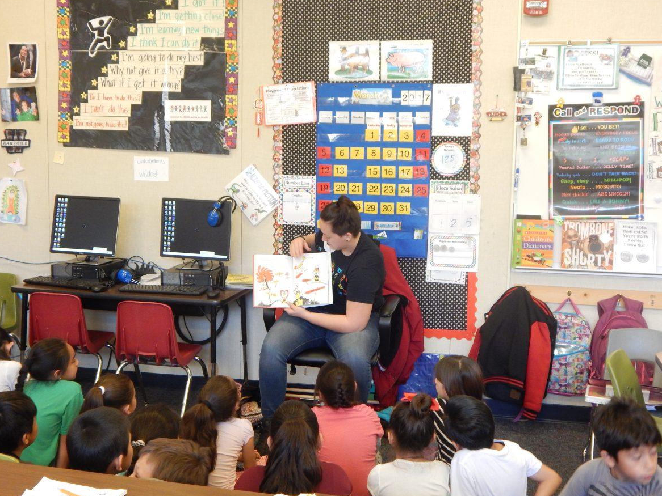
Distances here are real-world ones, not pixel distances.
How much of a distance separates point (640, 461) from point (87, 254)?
3.14 metres

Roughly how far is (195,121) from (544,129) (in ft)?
6.83

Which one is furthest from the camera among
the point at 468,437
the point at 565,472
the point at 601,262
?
the point at 601,262

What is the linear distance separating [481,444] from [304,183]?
2227 mm

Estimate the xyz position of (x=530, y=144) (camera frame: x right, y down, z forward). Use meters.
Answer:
(1.14, -0.59, 3.44)

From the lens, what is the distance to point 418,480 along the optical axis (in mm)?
1780

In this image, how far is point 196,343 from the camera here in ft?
12.9

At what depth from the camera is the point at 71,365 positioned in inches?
98.5

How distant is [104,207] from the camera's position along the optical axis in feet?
12.1

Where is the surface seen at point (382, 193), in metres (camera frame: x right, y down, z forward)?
(0.31, -0.33, 3.62)

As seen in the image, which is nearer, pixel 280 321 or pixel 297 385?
pixel 280 321

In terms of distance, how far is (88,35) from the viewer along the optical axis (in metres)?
3.84

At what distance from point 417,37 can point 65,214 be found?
2373 mm

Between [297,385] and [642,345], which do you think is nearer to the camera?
[642,345]

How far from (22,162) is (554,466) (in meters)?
3.69

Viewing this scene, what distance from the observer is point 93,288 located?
3.40m

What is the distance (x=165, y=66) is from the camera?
12.3ft

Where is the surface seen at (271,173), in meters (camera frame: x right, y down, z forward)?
(-0.37, -0.46, 3.73)

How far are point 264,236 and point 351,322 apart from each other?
103cm

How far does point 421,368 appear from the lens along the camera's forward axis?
12.1 feet

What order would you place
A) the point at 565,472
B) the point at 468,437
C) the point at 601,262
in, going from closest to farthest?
the point at 468,437, the point at 565,472, the point at 601,262

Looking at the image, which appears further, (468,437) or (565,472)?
(565,472)

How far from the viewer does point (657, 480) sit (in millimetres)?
1630
